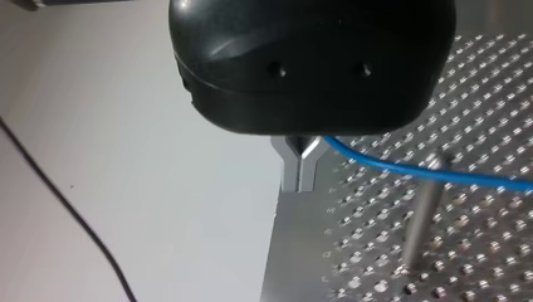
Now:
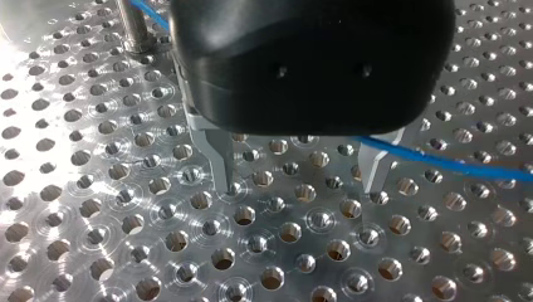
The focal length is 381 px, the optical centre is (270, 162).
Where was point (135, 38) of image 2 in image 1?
[410, 267]
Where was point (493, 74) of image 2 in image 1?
out of view
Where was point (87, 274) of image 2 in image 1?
out of view
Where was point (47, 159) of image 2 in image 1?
out of view
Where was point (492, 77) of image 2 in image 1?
out of view
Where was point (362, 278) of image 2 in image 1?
out of view
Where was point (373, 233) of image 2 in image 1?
out of view
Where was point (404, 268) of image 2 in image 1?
out of view
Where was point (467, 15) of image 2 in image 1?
out of view
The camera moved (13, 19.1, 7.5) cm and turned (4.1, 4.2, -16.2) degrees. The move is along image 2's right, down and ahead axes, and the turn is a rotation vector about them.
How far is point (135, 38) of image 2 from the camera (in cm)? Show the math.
In image 1: (410, 267)
Lens distortion: small
Corrected for the turn = (410, 267) rotated by (-4.1, -4.2, 16.2) degrees = (344, 326)
Disparity in y = 326 − 38 = 288 px
Pixels from centre = 326 − 162 = 164 px
Depth = (focal length × move down − pixels from centre × move ahead) / disparity = (381 × 19.1 − 164 × 7.5) / 288 = (7277.1 − 1230) / 288 = 6047.1 / 288 = 21.0 cm
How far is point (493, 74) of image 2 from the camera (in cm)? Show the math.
In image 1: out of view, so can't triangulate
Depth by eye ≈ 21.4 cm
